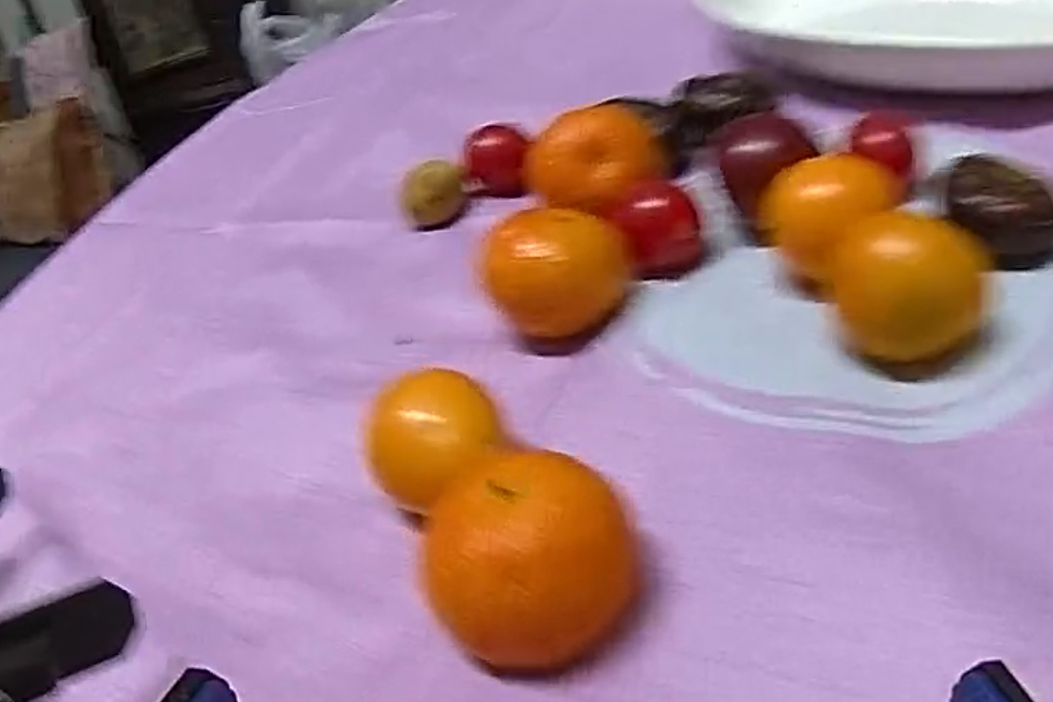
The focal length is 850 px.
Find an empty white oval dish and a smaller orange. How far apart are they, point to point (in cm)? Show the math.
Empty white oval dish: pixel (956, 0), depth ≈ 37.7 cm
Smaller orange: pixel (434, 435), depth ≈ 19.0 cm
Difference across the image ≈ 31.9 cm
Depth difference = 37.7 − 19.0 = 18.7 cm
Total distance = √(difference across the image² + depth difference²) = √(31.9² + 18.7²) = 37.0 cm
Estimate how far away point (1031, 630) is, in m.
0.139
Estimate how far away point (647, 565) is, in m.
0.176
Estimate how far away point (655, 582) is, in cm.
17.3
